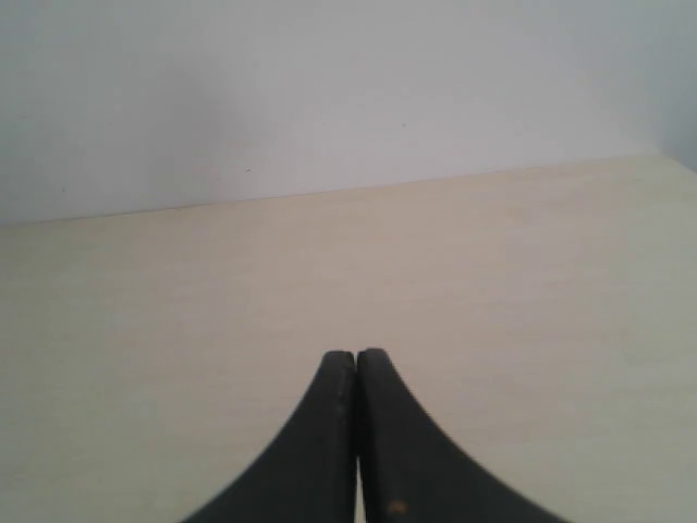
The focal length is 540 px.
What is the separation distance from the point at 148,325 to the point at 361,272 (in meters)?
0.202

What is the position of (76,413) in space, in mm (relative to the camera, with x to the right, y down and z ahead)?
(-198, 127, 397)

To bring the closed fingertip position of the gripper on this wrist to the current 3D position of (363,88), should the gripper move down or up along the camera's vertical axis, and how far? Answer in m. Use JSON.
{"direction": "up", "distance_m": 0.214}

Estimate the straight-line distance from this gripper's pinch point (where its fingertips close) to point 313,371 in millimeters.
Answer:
298

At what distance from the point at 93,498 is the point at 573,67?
632 mm

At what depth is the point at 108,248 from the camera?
25.06 inches

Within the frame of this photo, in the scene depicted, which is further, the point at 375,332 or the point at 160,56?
the point at 160,56

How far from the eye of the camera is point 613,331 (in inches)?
16.29

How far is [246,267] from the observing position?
0.561 m

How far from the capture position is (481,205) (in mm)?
625

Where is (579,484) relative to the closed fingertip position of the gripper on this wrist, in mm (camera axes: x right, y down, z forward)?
(130, 104, 185)

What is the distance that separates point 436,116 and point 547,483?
45.9 centimetres

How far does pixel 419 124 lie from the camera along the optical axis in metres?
0.667

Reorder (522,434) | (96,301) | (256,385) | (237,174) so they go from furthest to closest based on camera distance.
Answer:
(237,174) > (96,301) > (256,385) > (522,434)

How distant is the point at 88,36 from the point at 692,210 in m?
0.685

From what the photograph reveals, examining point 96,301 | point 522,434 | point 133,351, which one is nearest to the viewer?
point 522,434

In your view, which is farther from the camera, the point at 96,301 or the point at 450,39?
the point at 450,39

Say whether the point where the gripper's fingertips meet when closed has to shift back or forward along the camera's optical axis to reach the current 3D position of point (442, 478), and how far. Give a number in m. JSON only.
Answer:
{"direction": "back", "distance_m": 0.050}

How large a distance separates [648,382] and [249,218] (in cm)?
46.1

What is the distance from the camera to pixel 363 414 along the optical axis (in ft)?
0.316

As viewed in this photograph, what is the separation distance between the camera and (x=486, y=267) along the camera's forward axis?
20.05 inches

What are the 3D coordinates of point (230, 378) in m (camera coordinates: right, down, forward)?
(-0.090, 0.107, 0.413)

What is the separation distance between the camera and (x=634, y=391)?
1.181 ft

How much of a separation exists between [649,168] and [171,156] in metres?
0.597

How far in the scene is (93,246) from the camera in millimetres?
647

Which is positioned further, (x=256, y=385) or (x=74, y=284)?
(x=74, y=284)

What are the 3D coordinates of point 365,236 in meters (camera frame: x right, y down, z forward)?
(0.020, -0.003, 0.591)
